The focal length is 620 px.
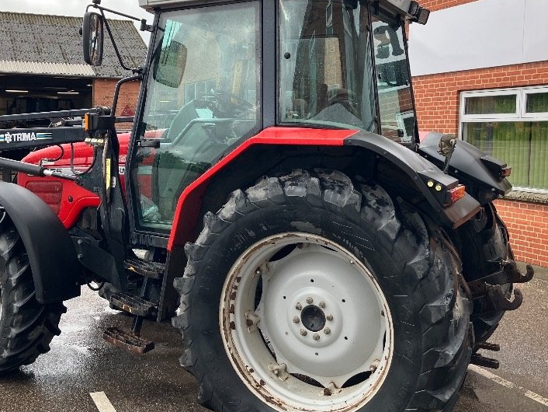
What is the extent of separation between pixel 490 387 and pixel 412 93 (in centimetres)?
199

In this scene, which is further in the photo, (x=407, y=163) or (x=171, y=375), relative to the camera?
(x=171, y=375)

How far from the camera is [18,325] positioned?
3.69 meters

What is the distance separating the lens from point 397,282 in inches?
104

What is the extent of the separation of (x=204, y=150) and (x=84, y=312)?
2.74m

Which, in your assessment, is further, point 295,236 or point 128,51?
point 128,51

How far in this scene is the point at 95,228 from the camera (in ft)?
13.2

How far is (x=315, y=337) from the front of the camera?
3.03 metres

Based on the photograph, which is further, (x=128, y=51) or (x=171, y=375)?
(x=128, y=51)

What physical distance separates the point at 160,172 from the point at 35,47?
23414 mm

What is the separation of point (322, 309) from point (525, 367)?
2.32 metres

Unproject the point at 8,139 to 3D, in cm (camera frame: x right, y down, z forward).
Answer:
(-189, -47, 429)

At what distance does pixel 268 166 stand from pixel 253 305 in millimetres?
719

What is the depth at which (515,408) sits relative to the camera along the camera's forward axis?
12.6 ft

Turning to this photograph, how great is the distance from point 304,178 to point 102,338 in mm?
2697

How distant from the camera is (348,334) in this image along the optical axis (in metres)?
2.97

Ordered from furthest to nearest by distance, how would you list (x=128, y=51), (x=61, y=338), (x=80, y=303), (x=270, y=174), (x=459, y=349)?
(x=128, y=51) → (x=80, y=303) → (x=61, y=338) → (x=270, y=174) → (x=459, y=349)

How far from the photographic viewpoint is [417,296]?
2611mm

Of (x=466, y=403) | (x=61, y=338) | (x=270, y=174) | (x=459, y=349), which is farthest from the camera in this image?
(x=61, y=338)

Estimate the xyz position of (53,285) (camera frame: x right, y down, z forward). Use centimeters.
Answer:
(-134, 48, 371)

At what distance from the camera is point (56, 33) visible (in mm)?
25565

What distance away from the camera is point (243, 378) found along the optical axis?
3.00 meters

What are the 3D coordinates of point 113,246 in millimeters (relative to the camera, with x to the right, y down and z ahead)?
(-1019, 254, 3890)
